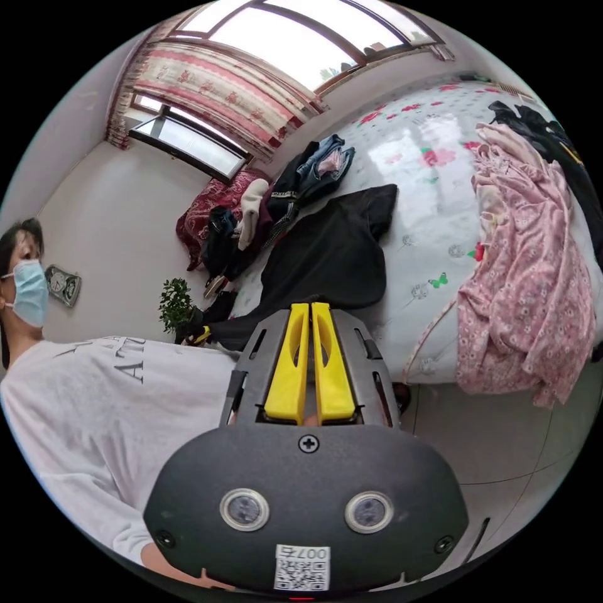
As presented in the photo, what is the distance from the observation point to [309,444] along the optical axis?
4.7 cm

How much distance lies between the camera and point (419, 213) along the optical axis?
1.162 ft

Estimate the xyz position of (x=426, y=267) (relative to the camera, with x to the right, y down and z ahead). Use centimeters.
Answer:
(25.5, -8.7, 30.8)

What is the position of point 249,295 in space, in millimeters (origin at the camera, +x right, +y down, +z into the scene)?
(-291, -73, 914)

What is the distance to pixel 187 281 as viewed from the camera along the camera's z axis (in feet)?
5.26

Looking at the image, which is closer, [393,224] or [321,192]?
[393,224]

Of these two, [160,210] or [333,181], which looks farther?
[160,210]

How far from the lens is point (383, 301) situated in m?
0.36

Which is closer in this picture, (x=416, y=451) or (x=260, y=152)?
(x=416, y=451)

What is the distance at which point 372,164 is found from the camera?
0.57m

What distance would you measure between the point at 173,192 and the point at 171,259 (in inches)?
33.08

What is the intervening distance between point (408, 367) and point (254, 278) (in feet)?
2.86

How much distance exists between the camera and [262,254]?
1.01 meters

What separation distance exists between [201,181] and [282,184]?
1871 mm

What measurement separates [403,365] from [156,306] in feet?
6.46

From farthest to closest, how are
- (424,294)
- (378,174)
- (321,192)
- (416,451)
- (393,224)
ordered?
(321,192), (378,174), (393,224), (424,294), (416,451)

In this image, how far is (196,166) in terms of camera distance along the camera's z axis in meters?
1.28

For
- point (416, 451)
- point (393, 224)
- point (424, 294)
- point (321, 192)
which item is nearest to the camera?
point (416, 451)

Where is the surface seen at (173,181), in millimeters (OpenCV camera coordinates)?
(-1538, -1498, 1405)

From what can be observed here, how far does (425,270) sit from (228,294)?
1.07 m

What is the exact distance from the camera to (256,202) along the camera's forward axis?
80.7 cm

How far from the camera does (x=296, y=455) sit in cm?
4.2

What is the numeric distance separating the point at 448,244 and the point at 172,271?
211.1cm
